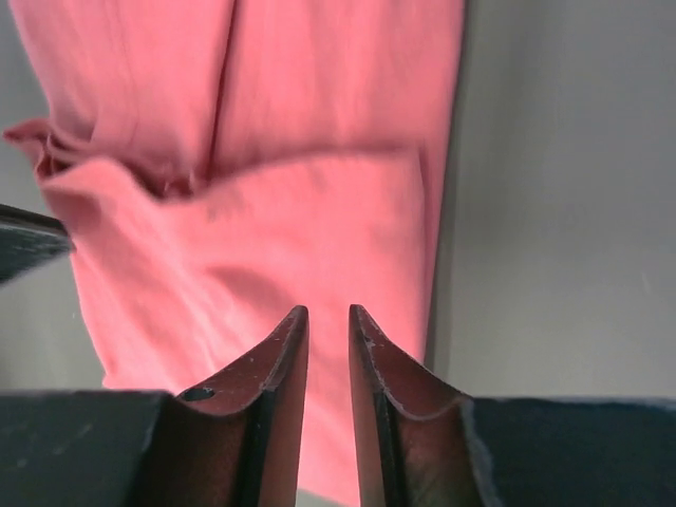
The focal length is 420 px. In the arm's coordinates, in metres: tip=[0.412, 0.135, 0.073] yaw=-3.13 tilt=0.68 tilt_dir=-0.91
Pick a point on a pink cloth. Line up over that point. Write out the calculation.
Pink cloth: pixel (266, 185)
Going straight down, the gripper lands at: (365, 277)
Gap right in the image ≈ -0.045 m
Gap up in the image ≈ 0.038 m
Image right, in the arm's axes = (cos(yaw), sin(yaw)) = (cos(-3.13), sin(-3.13)) = (-1.000, -0.012)
Image up, in the arm's axes = (-sin(yaw), cos(yaw)) = (0.012, -1.000)
Move = gap right * image right + gap up * image up = -0.045 * (-1.000, -0.012) + 0.038 * (0.012, -1.000) = (0.045, -0.037) m
Goal = tip + move = (0.412, 0.135) + (0.045, -0.037) = (0.457, 0.098) m
Length of the move = sqrt(0.045^2 + (-0.037)^2) = 0.058 m
Lined up already (within 0.02 m)? 0.058 >= 0.02, so no
